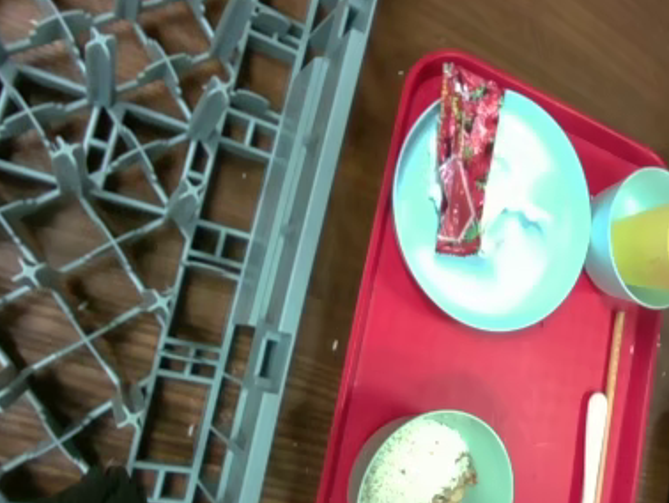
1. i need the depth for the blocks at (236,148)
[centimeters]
not in this picture
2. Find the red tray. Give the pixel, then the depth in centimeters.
(383,381), 41.1cm
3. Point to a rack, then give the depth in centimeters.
(64,239), 31.8cm
